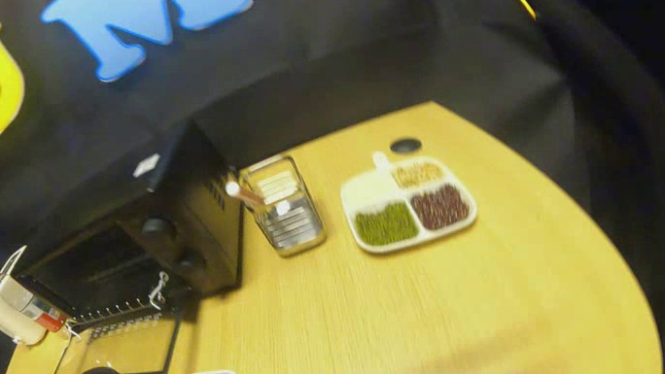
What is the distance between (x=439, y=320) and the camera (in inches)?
9.96

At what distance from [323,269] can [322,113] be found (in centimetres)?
34.5

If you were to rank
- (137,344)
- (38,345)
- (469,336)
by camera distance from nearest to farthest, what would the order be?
(469,336), (137,344), (38,345)

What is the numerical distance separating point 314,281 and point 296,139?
1.115 feet

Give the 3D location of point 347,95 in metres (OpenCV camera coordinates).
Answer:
(0.038, -0.193, 0.562)

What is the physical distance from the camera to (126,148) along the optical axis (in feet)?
1.716

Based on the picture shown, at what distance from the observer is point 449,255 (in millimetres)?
314

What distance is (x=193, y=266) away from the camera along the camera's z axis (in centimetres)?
31.7

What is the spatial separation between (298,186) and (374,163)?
0.144 m

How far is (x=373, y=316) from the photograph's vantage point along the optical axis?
0.906 ft

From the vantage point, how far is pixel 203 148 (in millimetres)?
440

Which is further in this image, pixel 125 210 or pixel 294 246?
pixel 294 246

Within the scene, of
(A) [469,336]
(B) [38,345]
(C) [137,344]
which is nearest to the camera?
(A) [469,336]

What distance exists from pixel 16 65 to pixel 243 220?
2.050ft

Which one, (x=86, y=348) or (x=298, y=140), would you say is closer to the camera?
(x=86, y=348)

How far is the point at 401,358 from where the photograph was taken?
229mm

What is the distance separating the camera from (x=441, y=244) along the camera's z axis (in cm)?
33.0

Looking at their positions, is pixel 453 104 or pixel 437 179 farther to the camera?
pixel 453 104

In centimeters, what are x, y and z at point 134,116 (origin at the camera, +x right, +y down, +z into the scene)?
(-36.0, -18.0, 50.5)

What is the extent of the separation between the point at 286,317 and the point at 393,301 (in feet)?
0.380

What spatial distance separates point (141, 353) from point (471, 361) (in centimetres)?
36.5

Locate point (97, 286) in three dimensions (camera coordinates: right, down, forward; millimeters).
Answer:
(-323, 146, 321)

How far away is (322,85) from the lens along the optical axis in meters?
0.545
